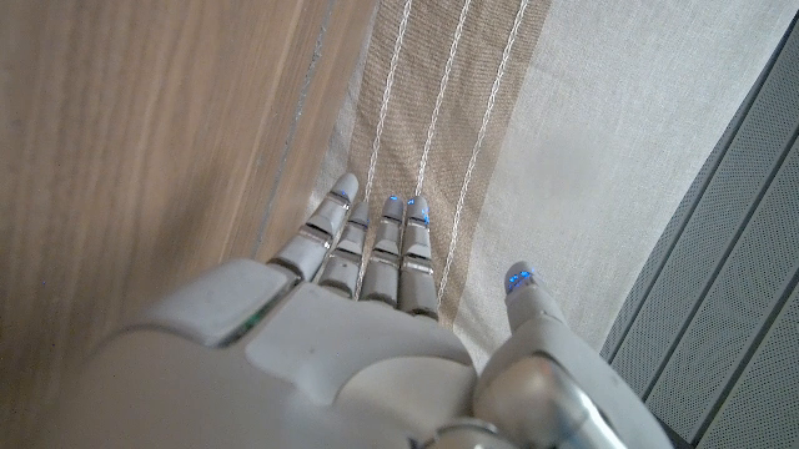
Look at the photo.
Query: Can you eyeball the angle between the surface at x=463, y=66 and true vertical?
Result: ~2°
